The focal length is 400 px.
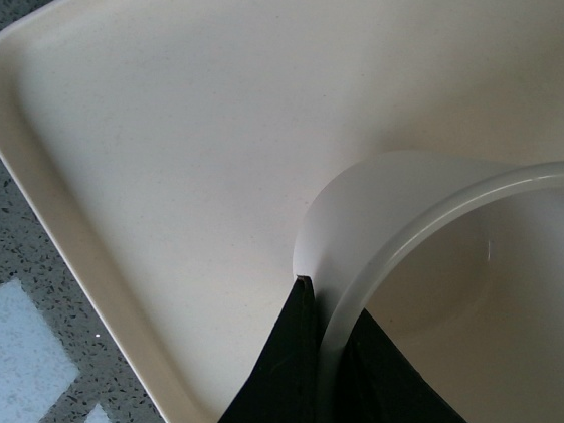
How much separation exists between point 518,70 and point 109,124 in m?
0.186

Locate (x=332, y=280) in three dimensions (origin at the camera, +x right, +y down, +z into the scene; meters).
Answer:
(0.010, 0.014, 0.084)

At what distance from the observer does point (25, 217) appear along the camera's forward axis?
18.3 cm

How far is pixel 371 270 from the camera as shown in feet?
0.232

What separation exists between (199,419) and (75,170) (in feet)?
0.431

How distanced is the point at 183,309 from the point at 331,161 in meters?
0.098

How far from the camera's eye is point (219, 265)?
0.188 m

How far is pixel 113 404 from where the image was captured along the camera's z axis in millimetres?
195

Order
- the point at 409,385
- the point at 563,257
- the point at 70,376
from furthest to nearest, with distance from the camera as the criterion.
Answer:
the point at 70,376 → the point at 563,257 → the point at 409,385

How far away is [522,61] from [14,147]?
0.228 metres

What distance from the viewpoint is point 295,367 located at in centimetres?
6.8

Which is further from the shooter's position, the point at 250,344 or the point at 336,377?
the point at 250,344

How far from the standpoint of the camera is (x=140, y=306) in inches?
7.42

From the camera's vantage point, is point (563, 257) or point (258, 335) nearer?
point (563, 257)

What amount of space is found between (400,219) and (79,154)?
15.8 centimetres

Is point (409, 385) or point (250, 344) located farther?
point (250, 344)

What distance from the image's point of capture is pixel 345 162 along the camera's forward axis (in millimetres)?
184

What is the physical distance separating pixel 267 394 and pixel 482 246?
13.1cm

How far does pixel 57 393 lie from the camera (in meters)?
0.193

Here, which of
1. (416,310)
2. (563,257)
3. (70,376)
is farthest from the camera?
(70,376)

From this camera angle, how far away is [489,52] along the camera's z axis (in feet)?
0.587

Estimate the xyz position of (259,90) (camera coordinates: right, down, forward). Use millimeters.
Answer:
(-10, -54, 179)

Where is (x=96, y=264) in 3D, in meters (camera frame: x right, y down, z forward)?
(-0.084, 0.024, 0.181)
